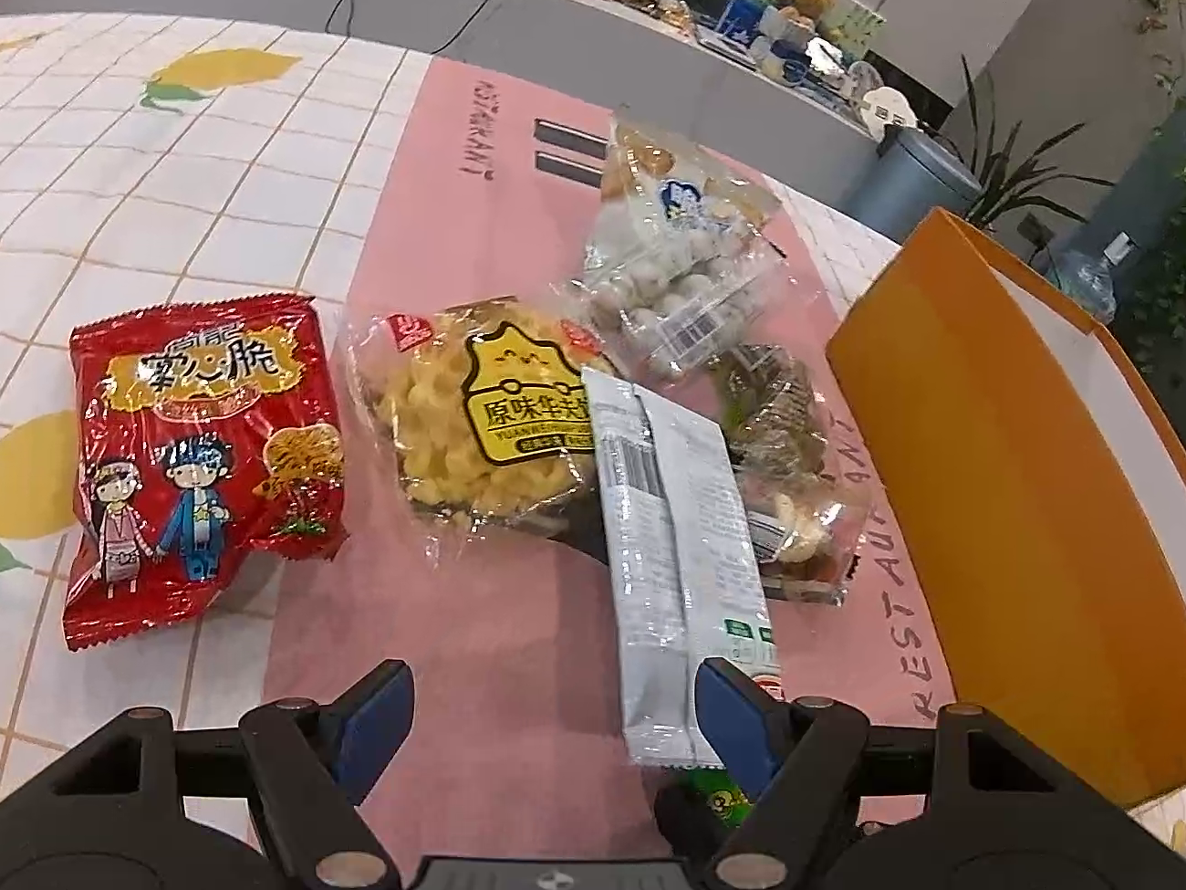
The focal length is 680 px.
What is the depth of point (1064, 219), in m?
1.644
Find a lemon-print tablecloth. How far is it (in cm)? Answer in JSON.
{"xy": [49, 173], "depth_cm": 23.4}
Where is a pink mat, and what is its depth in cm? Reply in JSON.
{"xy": [459, 613], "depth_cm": 19.6}
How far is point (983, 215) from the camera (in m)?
1.495
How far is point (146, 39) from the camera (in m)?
0.333
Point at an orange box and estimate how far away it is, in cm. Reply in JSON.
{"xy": [1035, 485], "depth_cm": 22.5}
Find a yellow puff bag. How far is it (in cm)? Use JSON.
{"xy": [486, 421], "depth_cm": 20.2}
